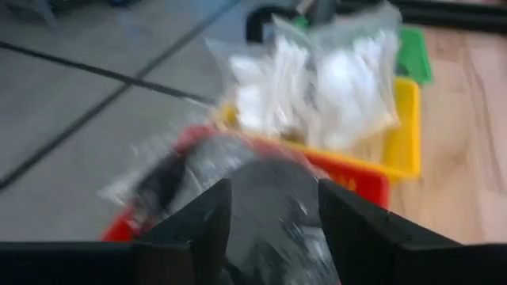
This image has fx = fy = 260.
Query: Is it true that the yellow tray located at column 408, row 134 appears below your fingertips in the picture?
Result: No
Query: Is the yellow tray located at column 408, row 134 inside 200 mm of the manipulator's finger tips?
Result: Yes
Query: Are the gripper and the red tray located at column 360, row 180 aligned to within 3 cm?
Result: No
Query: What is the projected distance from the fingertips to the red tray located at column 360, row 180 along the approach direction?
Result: Approximately 2.4 in
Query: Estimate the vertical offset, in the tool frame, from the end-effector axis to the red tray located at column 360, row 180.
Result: 1.1 in down
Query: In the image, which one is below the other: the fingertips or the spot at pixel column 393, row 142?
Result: The fingertips
